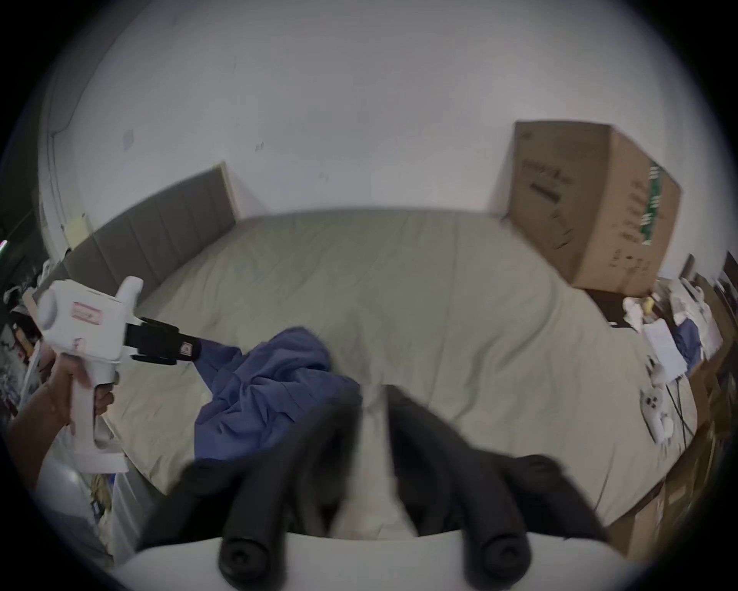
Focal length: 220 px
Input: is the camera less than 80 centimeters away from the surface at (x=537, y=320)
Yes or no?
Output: Yes
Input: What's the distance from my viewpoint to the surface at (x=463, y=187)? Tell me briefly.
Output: Depth: 89.9 centimeters.
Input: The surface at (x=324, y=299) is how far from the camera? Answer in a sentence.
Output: It's roughly 48.5 centimeters from the lens.
